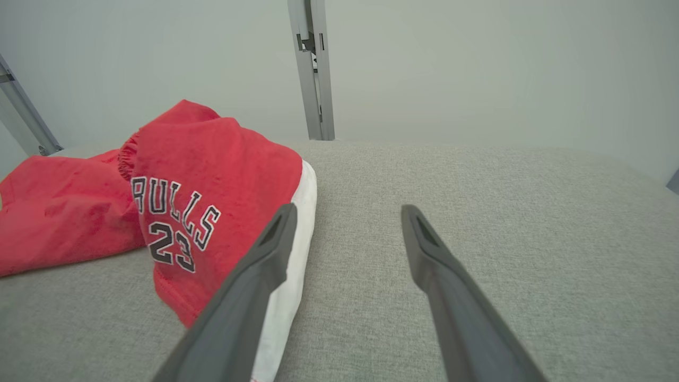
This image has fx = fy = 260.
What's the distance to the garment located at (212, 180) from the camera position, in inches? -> Roughly 6.4 inches from the viewpoint.
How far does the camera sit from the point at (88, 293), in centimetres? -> 20.7 centimetres.
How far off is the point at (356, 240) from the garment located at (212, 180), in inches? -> About 5.0 inches.
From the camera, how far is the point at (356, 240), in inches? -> Estimated at 9.2 inches.
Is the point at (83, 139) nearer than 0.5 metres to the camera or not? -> nope
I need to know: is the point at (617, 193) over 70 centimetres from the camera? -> nope
